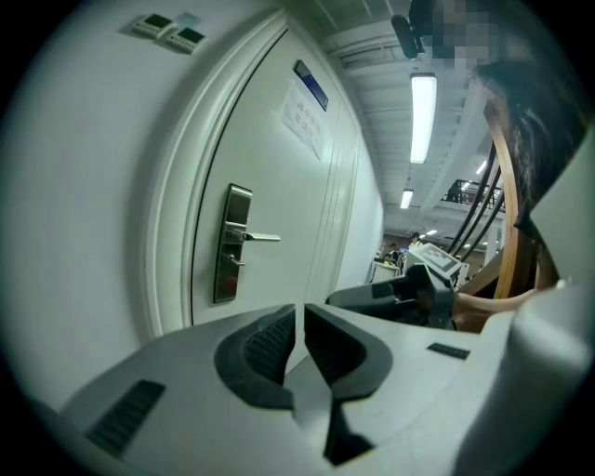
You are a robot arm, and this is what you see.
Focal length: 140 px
Q1. How far away from the viewer does the paper notice sit?
A1. 19 in.

Q2. What distance is the lock plate from the camera at?
A2. 14 in.

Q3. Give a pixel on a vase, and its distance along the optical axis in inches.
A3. There isn't a vase in this view.

